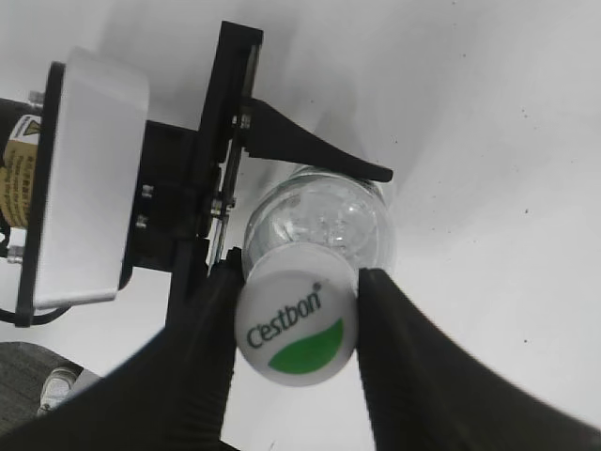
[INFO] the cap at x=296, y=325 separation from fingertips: 0.7cm
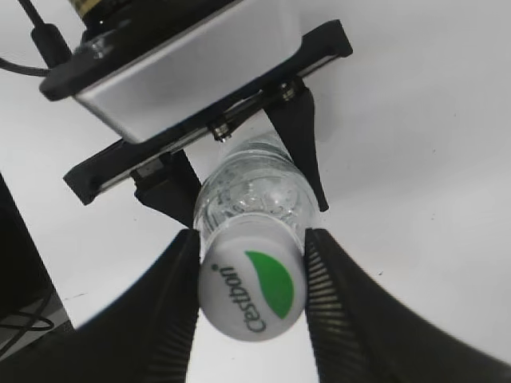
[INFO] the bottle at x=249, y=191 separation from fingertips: 4.2cm
